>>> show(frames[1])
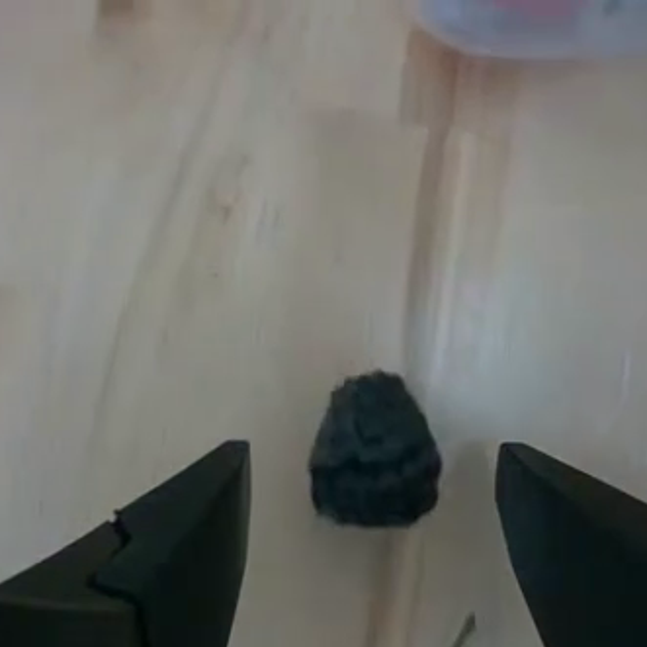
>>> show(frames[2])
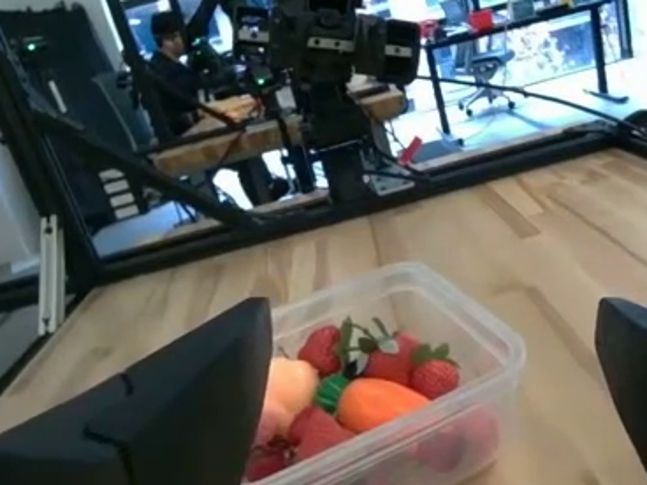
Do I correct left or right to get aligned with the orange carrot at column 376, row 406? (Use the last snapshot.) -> left
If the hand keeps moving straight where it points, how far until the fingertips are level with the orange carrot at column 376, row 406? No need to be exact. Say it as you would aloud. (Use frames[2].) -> seventeen centimetres
